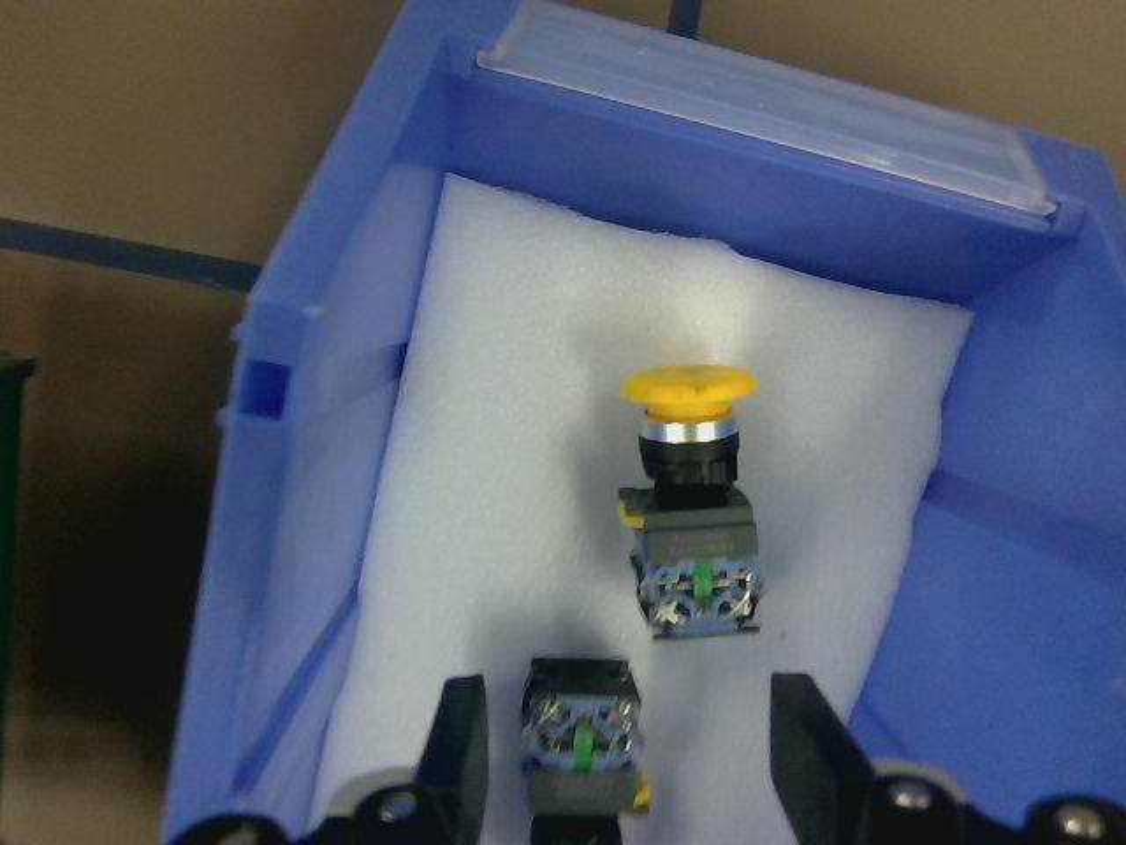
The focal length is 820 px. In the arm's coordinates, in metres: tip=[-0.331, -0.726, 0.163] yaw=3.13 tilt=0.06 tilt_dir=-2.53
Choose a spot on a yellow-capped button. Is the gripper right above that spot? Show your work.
Yellow-capped button: pixel (687, 391)
Going straight down, the gripper lands at: (587, 572)
Gap right in the image ≈ 0.027 m
Gap up in the image ≈ 0.060 m
Image right, in the arm's axes = (cos(yaw), sin(yaw)) = (cos(3.13), sin(3.13)) = (-1.000, 0.012)
Image up, in the arm's axes = (-sin(yaw), cos(yaw)) = (-0.012, -1.000)
Move = gap right * image right + gap up * image up = 0.027 * (-1.000, 0.012) + 0.060 * (-0.012, -1.000) = (-0.028, -0.060) m
Target = tip + move = (-0.331, -0.726) + (-0.028, -0.060) = (-0.359, -0.786) m
Length of the move = sqrt((-0.028)^2 + (-0.060)^2) = 0.066 m
Lined up (within 0.02 m)? 0.066 >= 0.02, so no
